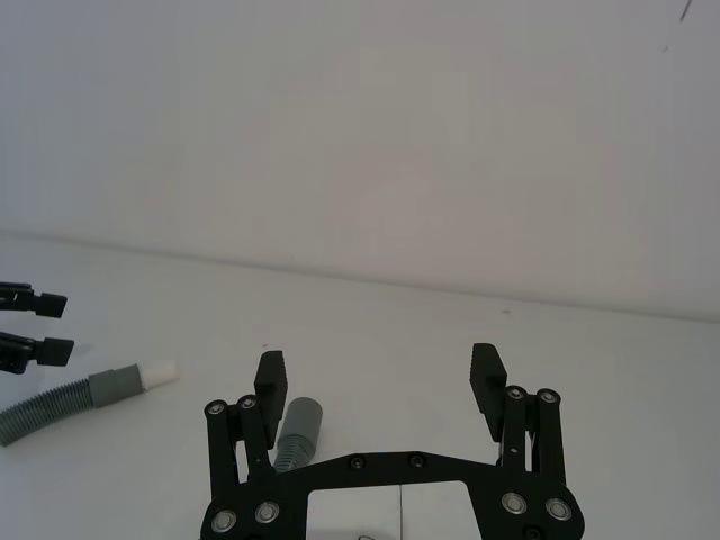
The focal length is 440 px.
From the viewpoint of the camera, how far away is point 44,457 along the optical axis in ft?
1.121

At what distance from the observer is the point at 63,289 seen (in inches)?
20.59

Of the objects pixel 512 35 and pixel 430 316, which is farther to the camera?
pixel 430 316

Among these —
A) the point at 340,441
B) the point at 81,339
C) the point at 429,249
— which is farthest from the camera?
the point at 429,249

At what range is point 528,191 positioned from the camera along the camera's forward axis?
0.507 m

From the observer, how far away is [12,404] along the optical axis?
0.382 metres

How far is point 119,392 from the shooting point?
38.3cm

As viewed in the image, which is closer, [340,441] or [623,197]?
[340,441]

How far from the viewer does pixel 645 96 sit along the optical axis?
0.442 metres

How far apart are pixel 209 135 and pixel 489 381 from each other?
0.485 metres

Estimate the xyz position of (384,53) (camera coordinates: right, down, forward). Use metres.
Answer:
(0.023, -0.225, 0.457)

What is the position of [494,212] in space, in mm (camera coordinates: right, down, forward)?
(157, -69, 525)

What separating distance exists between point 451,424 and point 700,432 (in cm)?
22.5

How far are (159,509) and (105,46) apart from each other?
48.5 cm

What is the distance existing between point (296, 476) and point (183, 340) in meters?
0.384

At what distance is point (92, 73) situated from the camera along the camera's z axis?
20.19 inches

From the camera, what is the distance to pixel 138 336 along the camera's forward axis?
18.17 inches

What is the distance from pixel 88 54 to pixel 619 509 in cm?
68.5

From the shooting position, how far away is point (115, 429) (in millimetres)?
365

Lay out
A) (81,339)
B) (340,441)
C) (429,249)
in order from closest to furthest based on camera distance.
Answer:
1. (340,441)
2. (81,339)
3. (429,249)

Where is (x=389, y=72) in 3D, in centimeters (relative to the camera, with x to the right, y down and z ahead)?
(2.9, -20.9, 46.5)

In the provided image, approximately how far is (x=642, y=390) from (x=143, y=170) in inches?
24.62

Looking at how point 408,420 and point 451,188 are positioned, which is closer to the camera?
point 408,420
